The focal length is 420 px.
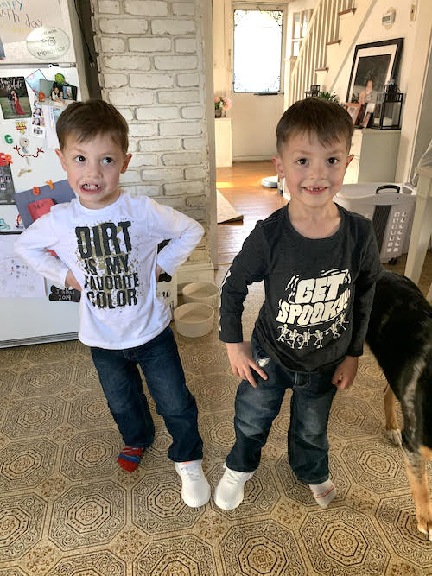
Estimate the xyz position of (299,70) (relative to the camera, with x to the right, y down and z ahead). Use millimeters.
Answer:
(1012, -2642, 5039)

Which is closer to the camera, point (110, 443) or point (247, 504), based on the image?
point (247, 504)

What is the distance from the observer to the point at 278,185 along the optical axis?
5059 mm

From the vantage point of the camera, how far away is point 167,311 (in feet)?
4.13

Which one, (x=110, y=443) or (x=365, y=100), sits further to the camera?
(x=365, y=100)

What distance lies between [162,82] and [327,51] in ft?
10.5

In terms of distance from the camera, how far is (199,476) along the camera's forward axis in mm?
1331

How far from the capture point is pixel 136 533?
1216 mm

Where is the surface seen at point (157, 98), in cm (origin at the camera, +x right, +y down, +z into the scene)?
(-30, -99, 217)

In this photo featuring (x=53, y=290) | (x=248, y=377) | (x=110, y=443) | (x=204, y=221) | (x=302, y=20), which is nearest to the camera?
(x=248, y=377)

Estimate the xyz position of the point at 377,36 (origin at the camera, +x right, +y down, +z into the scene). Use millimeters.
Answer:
(1412, -2203, 3639)

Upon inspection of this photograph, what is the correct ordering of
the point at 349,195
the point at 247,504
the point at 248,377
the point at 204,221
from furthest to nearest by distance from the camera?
the point at 349,195 → the point at 204,221 → the point at 247,504 → the point at 248,377

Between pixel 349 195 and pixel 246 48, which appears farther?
pixel 246 48

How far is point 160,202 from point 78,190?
4.32 ft

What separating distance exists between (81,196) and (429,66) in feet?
9.58

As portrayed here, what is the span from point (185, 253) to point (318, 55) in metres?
4.45

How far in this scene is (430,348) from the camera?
3.53 ft

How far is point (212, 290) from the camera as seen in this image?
8.17ft

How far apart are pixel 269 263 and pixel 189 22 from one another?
1.69 meters

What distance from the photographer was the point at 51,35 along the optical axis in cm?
161

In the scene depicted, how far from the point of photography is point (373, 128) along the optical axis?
3.39 meters

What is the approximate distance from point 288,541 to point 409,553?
33 cm

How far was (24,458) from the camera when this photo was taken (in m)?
1.49
